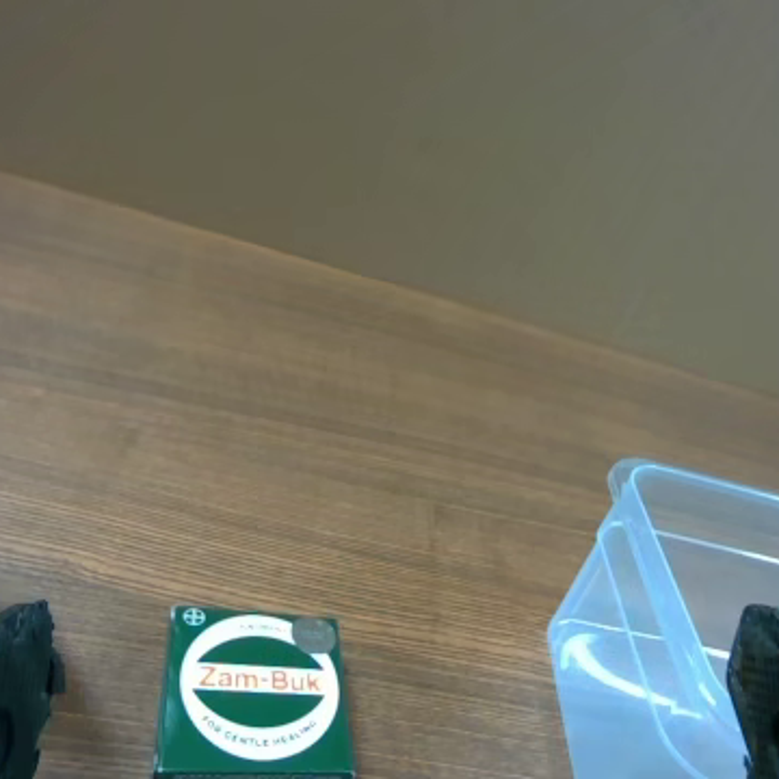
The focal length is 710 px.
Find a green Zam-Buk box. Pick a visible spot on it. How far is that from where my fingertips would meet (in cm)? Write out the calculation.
Where the fingertips would meet: pixel (391, 640), depth ≈ 9.5 cm
Green Zam-Buk box: pixel (254, 702), depth ≈ 23.6 cm
Ahead = object depth − fingertip depth = 23.6 − 9.5 = 14.1 cm
Right of the fingertips ≈ -4.8 cm
Down from the fingertips ≈ 7.1 cm
Total distance = √(ahead² + right² + down²) = √(14.1² + (-4.8)² + 7.1²) = 16.5 cm
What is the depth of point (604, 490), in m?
0.459
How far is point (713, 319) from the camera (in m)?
0.639
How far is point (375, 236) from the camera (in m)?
0.599
